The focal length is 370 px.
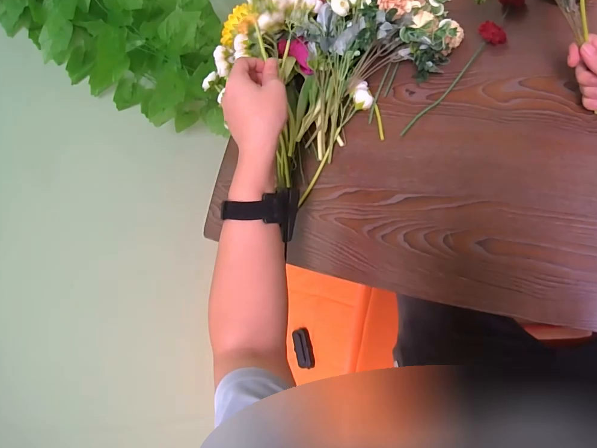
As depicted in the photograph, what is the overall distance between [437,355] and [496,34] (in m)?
0.50

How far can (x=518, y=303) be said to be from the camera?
1.145ft

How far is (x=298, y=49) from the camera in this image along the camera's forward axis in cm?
58.3

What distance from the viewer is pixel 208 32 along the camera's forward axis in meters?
0.79

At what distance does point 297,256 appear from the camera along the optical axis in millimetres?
584

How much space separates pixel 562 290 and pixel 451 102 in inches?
11.41

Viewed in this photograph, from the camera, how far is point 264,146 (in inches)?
16.80

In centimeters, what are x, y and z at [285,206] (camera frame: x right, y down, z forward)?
(-1.7, -2.2, 47.6)

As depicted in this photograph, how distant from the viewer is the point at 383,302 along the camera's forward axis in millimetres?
925

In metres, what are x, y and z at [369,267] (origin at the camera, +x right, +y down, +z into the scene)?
(0.095, 0.059, 0.491)

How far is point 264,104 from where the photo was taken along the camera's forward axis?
0.42m

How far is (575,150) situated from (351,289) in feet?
2.18

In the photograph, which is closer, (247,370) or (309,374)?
(247,370)

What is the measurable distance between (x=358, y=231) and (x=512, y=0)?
41.0 cm

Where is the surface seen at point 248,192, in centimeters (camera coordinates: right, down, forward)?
(-5.9, -3.5, 42.5)

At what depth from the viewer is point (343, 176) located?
0.55 meters

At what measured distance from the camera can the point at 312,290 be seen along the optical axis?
0.98m

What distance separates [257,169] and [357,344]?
0.65 metres

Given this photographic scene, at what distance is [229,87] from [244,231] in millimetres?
177
